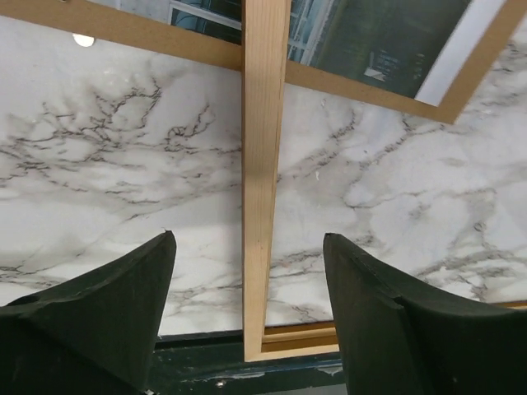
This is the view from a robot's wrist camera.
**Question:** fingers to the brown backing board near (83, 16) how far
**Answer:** The straight-line distance between the gripper tips and the brown backing board near (83, 16) is 11.6 centimeters.

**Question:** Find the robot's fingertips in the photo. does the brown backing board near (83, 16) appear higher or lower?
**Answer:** In the photo, the brown backing board near (83, 16) appears higher than the robot's fingertips.

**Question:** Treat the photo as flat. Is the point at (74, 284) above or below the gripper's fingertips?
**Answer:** The point at (74, 284) appears below the gripper's fingertips in the photo.

